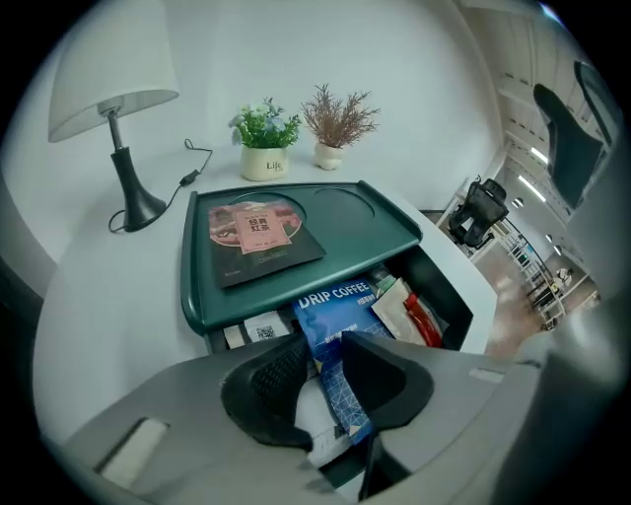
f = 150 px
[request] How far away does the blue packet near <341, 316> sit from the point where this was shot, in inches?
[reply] 5
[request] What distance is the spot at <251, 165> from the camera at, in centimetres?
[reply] 29
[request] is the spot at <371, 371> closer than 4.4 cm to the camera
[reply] No.
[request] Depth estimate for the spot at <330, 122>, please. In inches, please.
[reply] 14
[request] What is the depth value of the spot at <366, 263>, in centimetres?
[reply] 12
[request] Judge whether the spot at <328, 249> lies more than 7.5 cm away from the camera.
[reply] Yes.
